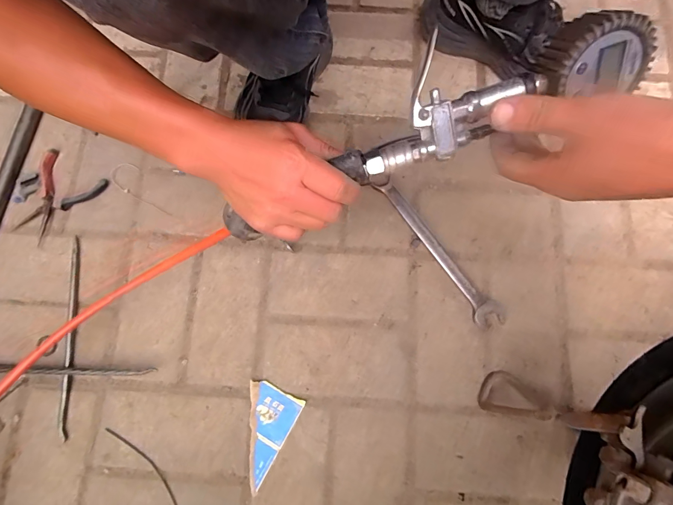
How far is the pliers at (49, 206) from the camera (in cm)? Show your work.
Opposite edges: (11, 229), (109, 181)
Actual span parallel to the image plane ≈ 15.7 cm
Span in the image = sqrt((109 - 11)^2 + (229 - 181)^2) = 109 px
Focal length ≈ 340 px
Depth = focal length * actual span / span in the image = 340 * 15.7 / 109 = 49.0 cm
